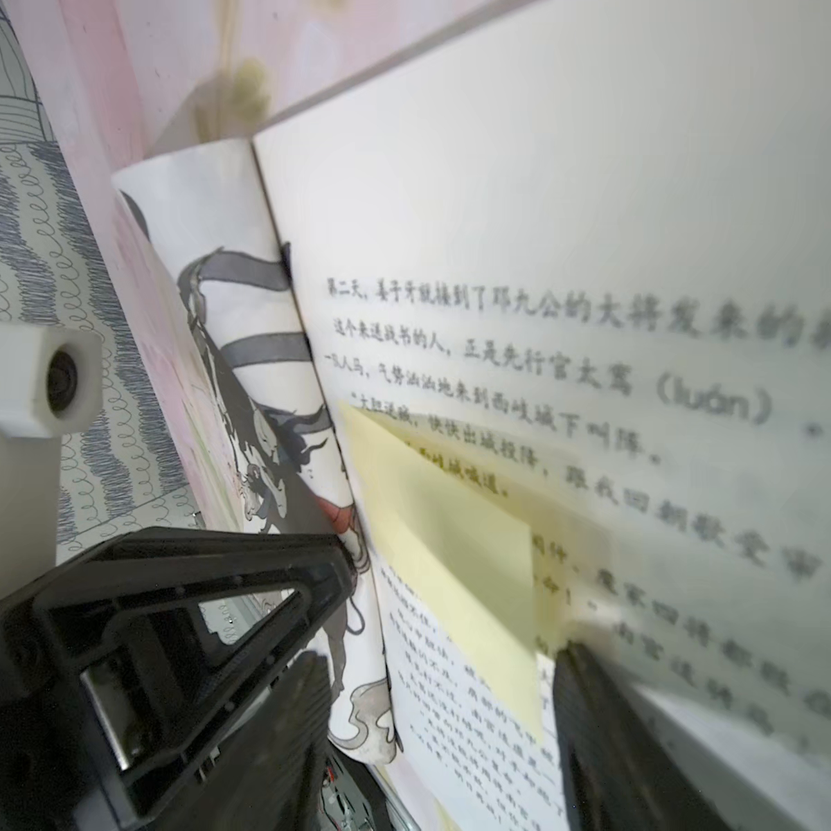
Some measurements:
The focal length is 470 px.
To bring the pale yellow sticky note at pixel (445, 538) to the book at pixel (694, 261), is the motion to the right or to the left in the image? Right
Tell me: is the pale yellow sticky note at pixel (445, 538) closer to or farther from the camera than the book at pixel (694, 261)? Farther
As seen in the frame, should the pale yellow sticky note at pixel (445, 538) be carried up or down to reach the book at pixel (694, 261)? Up
